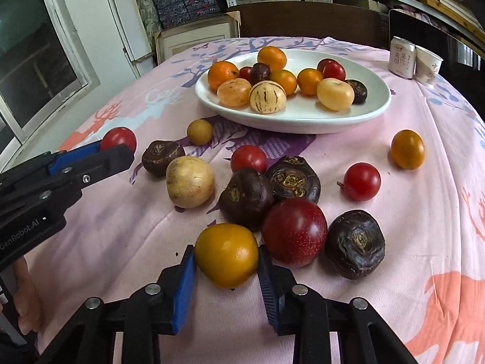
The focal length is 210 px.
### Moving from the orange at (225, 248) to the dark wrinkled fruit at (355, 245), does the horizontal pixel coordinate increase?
yes

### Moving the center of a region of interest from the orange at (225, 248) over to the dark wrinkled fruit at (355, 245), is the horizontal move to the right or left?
right

